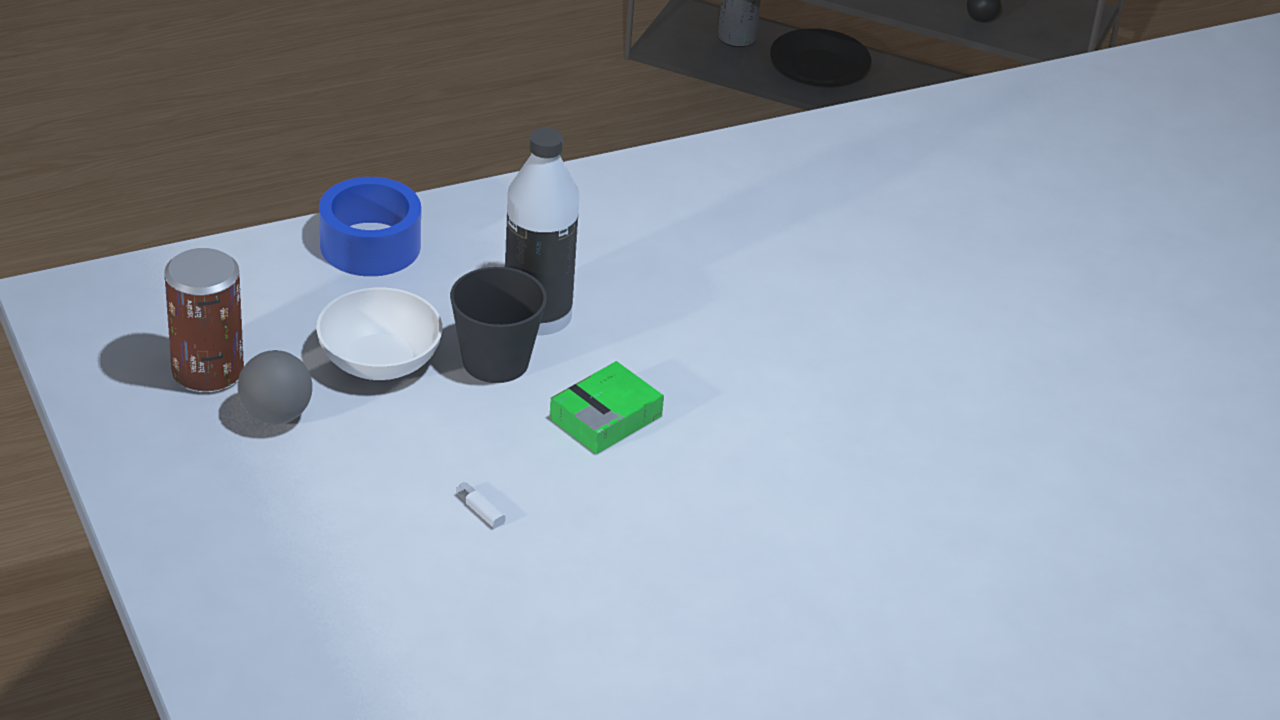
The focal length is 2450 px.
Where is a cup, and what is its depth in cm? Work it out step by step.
Location: (497, 321)
Endpoints: (498, 267), (498, 382)
Size in the image = 382 - 267 = 115 px
Real size: about 10.9 cm
Depth = focal length * real size / size in the image = 2450 * 10.9 / 115 = 232.2 cm
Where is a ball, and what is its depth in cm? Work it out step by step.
Location: (275, 387)
Endpoints: (244, 366), (305, 407)
Size in the image = sqrt((305 - 244)^2 + (407 - 366)^2) = 73 px
Real size: about 6.5 cm
Depth = focal length * real size / size in the image = 2450 * 6.5 / 73 = 218.2 cm
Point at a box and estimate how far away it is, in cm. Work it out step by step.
Location: (606, 407)
Endpoints: (565, 430), (646, 383)
Size in the image = sqrt((646 - 565)^2 + (430 - 383)^2) = 94 px
Real size: about 8.9 cm
Depth = focal length * real size / size in the image = 2450 * 8.9 / 94 = 232.0 cm
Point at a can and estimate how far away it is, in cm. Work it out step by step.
Location: (204, 319)
Endpoints: (200, 248), (207, 392)
Size in the image = sqrt((207 - 200)^2 + (392 - 248)^2) = 144 px
Real size: about 13.3 cm
Depth = focal length * real size / size in the image = 2450 * 13.3 / 144 = 226.3 cm
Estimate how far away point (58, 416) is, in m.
2.201
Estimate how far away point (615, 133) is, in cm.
392.2
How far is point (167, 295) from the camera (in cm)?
218.4
